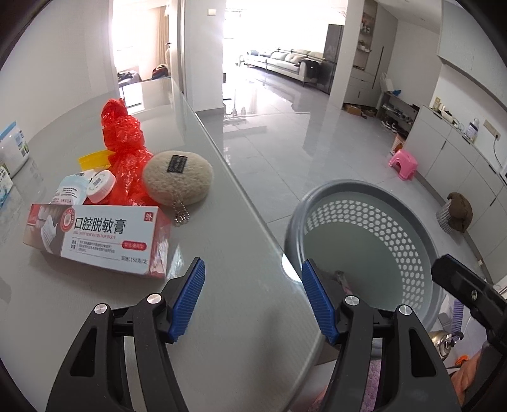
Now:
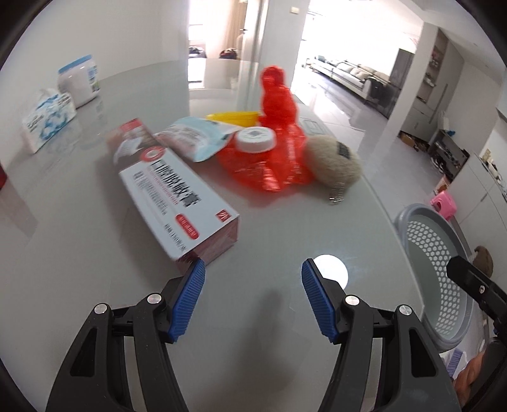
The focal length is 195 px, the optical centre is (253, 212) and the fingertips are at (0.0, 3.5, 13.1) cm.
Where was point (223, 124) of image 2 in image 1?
[87, 172]
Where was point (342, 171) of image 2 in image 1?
[173, 189]
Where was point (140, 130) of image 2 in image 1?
[43, 210]
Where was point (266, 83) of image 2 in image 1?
[107, 119]
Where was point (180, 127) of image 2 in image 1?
[60, 190]
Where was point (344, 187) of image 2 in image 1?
[185, 203]
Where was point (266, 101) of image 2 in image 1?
[107, 139]
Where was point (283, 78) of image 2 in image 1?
[122, 110]
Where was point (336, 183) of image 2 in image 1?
[174, 202]
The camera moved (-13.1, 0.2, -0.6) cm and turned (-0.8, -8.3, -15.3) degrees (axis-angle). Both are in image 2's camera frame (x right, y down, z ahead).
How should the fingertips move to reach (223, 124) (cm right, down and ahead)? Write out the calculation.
Same point in image 1: (87, 172)
Lens distortion: too large to triangulate
Estimated depth ~ 19.6 cm
Right of the camera ~ -3.4 cm
Down from the camera ~ -9.7 cm
Offset = (right, down, depth) - fingertips = (-3.4, -9.7, 19.6) - (0.0, 3.5, 13.1) = (-3.4, -13.2, 6.5) cm
Between the fingers? no
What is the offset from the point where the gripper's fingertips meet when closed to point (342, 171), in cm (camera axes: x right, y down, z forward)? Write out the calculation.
Same point in image 1: (173, 189)
Lens distortion: too large to triangulate
Estimated depth ~ 18.1 cm
Right of the camera ~ 9.0 cm
Down from the camera ~ -4.1 cm
Offset = (right, down, depth) - fingertips = (9.0, -4.1, 18.1) - (0.0, 3.5, 13.1) = (9.0, -7.6, 5.0) cm
Between the fingers? no
